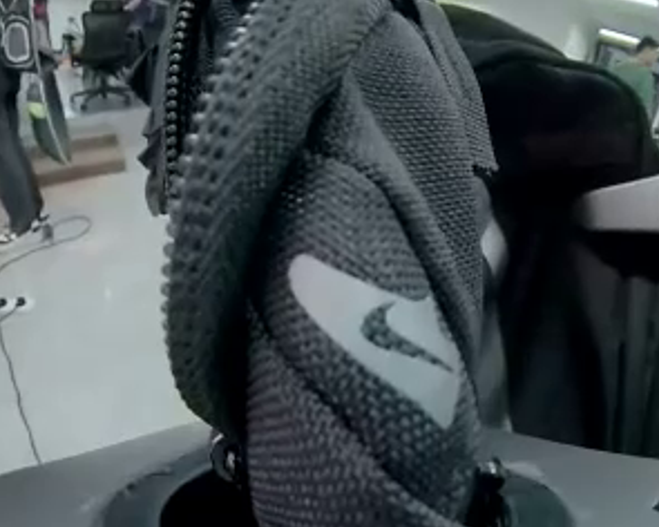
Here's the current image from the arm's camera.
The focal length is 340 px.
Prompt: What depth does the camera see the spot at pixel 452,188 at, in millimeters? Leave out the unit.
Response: 74

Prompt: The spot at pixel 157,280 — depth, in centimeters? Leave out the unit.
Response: 124.5

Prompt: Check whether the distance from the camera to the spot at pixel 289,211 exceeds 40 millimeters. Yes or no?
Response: Yes.

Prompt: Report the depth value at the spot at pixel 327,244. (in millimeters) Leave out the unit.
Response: 60

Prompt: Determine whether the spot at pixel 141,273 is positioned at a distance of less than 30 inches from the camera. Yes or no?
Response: No.

